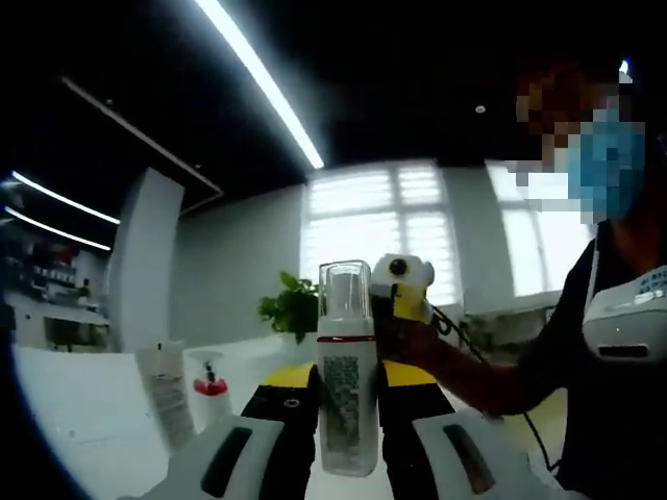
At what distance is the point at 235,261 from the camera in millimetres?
2709

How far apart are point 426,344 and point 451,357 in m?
0.063

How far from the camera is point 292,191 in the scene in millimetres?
2763

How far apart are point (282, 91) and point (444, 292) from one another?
240.8 centimetres

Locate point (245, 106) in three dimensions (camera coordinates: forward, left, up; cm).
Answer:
(159.1, 96.3, 152.7)

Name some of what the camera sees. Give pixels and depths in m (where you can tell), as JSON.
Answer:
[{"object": "white table", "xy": [73, 417]}, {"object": "green plant", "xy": [292, 307], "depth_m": 0.814}, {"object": "small red-capped bottle", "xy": [212, 401], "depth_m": 0.183}, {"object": "white bottle", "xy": [346, 401], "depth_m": 0.089}, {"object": "white tube", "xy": [167, 397]}]

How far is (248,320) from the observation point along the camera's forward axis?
247.2cm

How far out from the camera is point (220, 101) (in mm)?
1434

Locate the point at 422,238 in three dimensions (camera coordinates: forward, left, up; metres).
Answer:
(2.305, -0.856, 0.278)

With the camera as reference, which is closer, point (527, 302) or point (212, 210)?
point (527, 302)

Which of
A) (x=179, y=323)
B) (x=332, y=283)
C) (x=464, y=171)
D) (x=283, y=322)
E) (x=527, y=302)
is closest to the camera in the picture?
(x=332, y=283)

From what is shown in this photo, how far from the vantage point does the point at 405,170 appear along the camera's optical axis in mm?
2502

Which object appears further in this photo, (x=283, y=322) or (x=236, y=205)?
(x=236, y=205)

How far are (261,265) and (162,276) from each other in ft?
4.300

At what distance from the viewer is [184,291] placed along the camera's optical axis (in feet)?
9.315

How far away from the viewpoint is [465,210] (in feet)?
7.206

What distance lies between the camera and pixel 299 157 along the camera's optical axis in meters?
2.490

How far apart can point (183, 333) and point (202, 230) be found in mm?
1689
